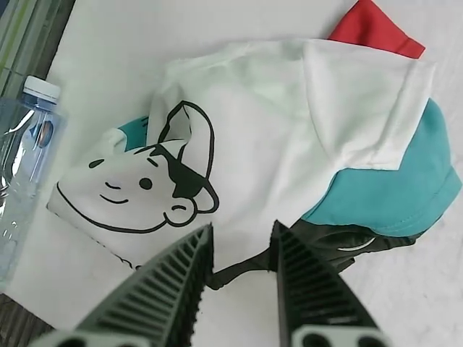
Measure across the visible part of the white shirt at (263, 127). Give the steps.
Physical size ≈ 27.0 cm
Edges: (90, 233), (387, 52)
Size in the image = √((387 - 90)² + (233 - 52)²) = 348 px
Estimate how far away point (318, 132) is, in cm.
22.1
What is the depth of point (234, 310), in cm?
30.3
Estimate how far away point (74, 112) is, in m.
0.366
